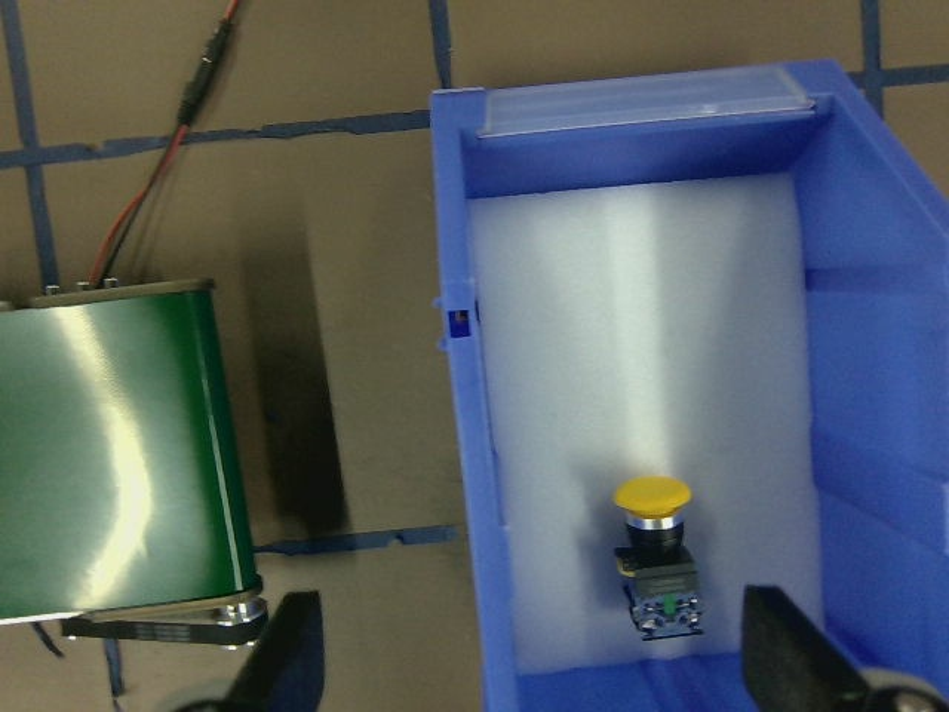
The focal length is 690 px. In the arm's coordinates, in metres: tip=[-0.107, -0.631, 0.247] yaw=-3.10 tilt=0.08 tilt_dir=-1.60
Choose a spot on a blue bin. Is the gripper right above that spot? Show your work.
Blue bin: at (875, 221)
Going straight down, the gripper lands at: (499, 449)
Error right in the image: about 0.167 m
Error up in the image: about 0.108 m
Image right, in the arm's axes = (cos(yaw), sin(yaw)) = (cos(-3.10), sin(-3.10)) = (-0.999, -0.042)
Image up, in the arm's axes = (-sin(yaw), cos(yaw)) = (0.042, -0.999)
Move = error right * image right + error up * image up = 0.167 * (-0.999, -0.042) + 0.108 * (0.042, -0.999) = (-0.162, -0.115) m
New position = tip + move = (-0.107, -0.631) + (-0.162, -0.115) = (-0.269, -0.746) m
Distance to move = sqrt((-0.162)^2 + (-0.115)^2) = 0.199 m
Lined up (within 0.02 m)? 0.199 >= 0.02, so no
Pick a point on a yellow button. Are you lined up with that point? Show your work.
Yellow button: at (650, 497)
Going straight down, the gripper lands at: (499, 449)
Error right in the image: about 0.076 m
Error up in the image: about -0.023 m
Image right, in the arm's axes = (cos(yaw), sin(yaw)) = (cos(-3.10), sin(-3.10)) = (-0.999, -0.042)
Image up, in the arm's axes = (-sin(yaw), cos(yaw)) = (0.042, -0.999)
Move = error right * image right + error up * image up = 0.076 * (-0.999, -0.042) + (-0.023) * (0.042, -0.999) = (-0.077, 0.020) m
New position = tip + move = (-0.107, -0.631) + (-0.077, 0.020) = (-0.184, -0.611) m
Distance to move = sqrt((-0.077)^2 + 0.020^2) = 0.080 m
Lined up (within 0.02 m)? 0.080 >= 0.02, so no
